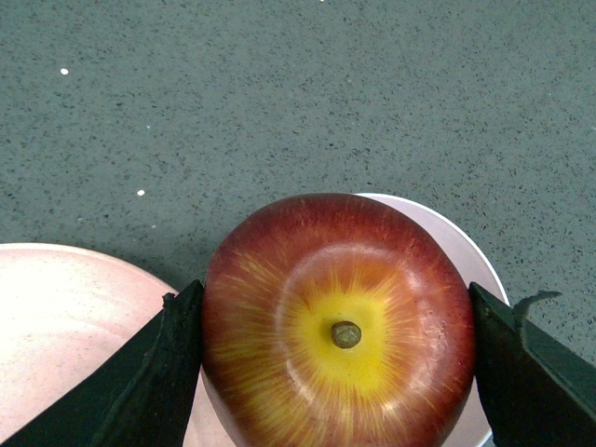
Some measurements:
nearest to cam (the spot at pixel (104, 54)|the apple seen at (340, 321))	apple seen at (340, 321)
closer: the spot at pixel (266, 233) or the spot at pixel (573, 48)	spot at pixel (266, 233)
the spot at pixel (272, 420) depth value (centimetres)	7.7
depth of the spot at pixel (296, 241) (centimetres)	8.6
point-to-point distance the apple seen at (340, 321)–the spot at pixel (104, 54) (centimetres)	25.6
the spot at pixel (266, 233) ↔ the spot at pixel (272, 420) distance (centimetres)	4.1
